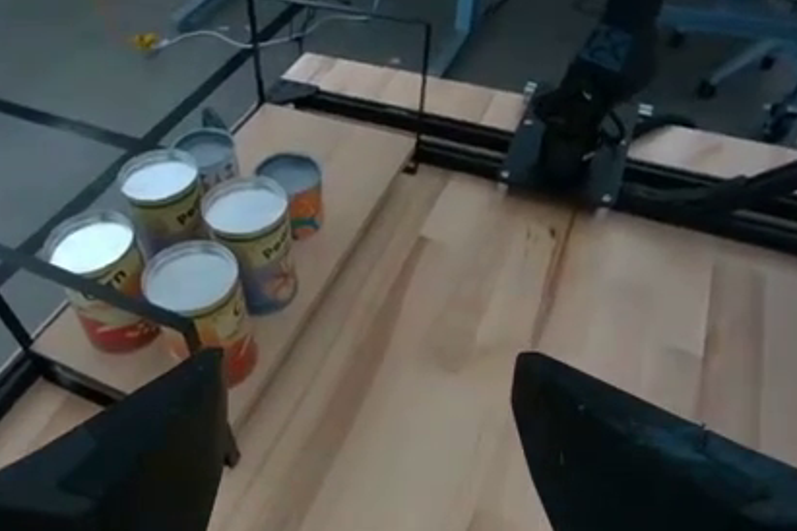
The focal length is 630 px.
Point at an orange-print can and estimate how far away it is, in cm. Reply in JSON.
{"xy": [289, 167], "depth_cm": 58.4}
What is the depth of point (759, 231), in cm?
62.9
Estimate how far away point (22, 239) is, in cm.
194.3
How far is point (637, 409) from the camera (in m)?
0.082
